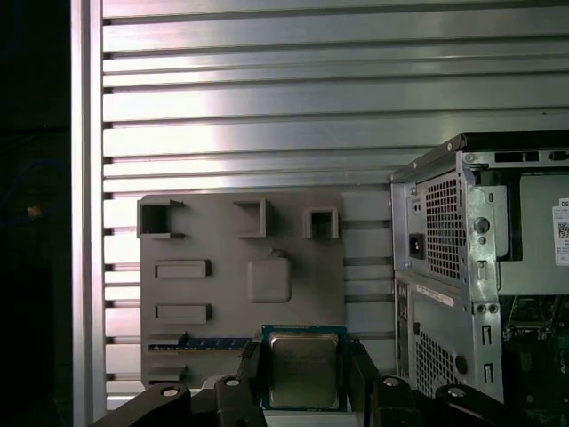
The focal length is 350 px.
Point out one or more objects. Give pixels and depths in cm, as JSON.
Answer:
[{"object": "cpu", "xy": [303, 378], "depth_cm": 14.9}]

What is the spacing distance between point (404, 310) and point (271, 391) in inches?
8.62

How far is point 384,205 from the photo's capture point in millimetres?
381

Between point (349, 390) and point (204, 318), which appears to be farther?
point (204, 318)

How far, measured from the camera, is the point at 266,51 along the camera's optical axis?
1.285 feet

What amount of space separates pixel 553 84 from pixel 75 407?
633mm

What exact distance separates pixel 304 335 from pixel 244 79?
1.049 ft

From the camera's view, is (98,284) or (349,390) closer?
(349,390)

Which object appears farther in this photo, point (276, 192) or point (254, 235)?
point (276, 192)

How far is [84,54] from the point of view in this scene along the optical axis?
15.61 inches

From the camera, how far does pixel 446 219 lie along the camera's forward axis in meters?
0.269

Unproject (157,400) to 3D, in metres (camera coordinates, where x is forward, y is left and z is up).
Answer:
(0.097, 0.036, -0.051)

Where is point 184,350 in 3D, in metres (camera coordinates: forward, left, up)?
(0.354, 0.101, -0.134)

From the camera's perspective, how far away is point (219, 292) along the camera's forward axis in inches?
14.76

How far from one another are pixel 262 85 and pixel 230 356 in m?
0.296

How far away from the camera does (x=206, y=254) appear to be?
1.237 ft

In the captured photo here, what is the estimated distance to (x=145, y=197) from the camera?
372 mm

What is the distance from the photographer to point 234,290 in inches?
14.75
